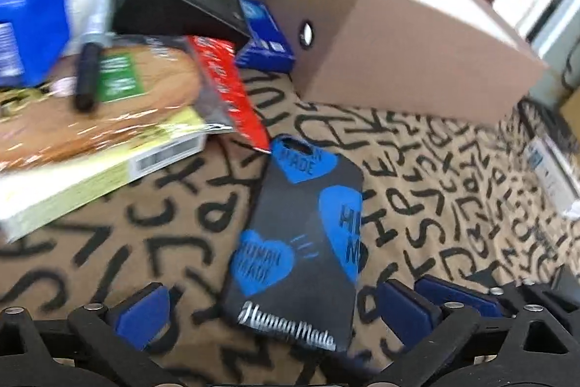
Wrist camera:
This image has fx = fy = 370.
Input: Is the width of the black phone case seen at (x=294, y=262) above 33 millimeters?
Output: Yep.
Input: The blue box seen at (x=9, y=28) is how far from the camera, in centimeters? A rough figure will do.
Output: Estimated at 12 centimeters.
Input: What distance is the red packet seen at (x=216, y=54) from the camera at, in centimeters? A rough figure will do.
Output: Close to 23 centimeters.
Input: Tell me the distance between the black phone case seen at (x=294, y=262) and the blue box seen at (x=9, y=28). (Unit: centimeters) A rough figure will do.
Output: approx 18 centimeters
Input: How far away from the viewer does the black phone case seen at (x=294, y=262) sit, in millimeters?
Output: Somewhere near 183 millimeters.
